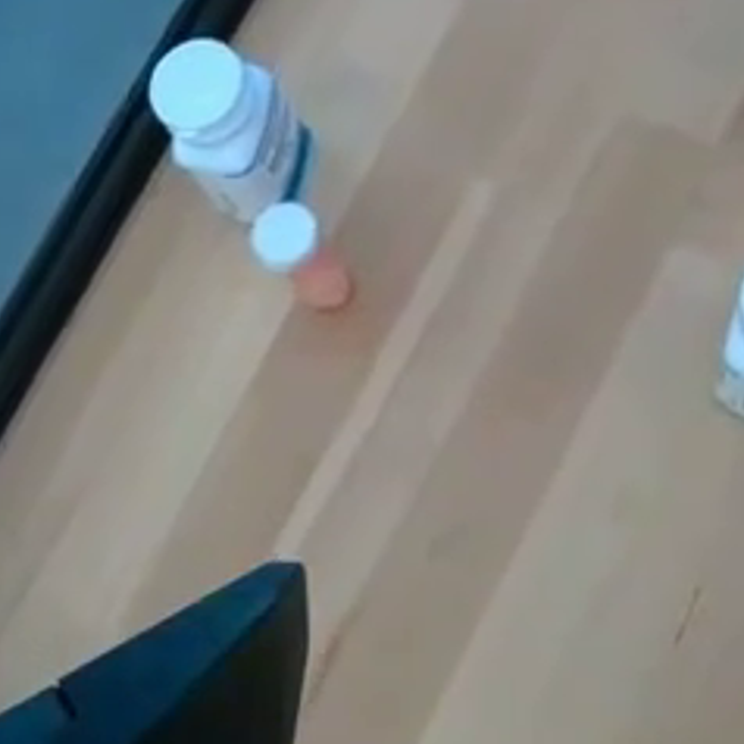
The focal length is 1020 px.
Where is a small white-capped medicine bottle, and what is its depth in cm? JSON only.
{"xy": [242, 145], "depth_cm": 41.0}
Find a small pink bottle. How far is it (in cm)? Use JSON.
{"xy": [292, 251], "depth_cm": 39.8}
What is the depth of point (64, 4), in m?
1.54
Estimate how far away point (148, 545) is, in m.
0.45
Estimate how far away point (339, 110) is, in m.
0.48
